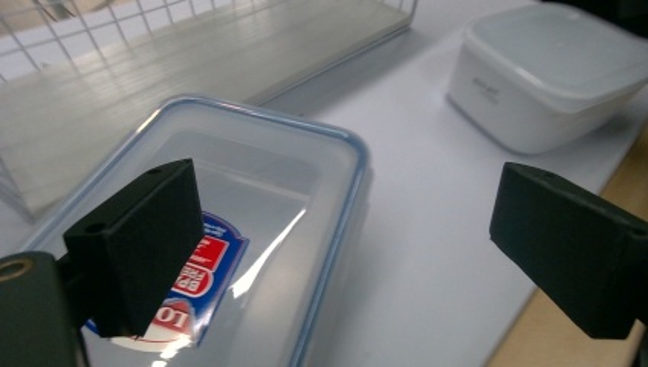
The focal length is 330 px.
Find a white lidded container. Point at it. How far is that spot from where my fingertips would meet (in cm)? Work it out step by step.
Where the fingertips would meet: at (353, 189), depth ≈ 11.2 cm
White lidded container: at (544, 72), depth ≈ 23.3 cm
Forward = object depth − fingertip depth = 23.3 − 11.2 = 12.1 cm
Right of the fingertips ≈ 14.7 cm
Down from the fingertips ≈ -8.1 cm
Distance = √(forward² + right² + down²) = √(12.1² + 14.7² + (-8.1)²) = 20.7 cm
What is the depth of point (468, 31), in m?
0.26
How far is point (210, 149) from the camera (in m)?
0.17
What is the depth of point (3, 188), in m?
0.20
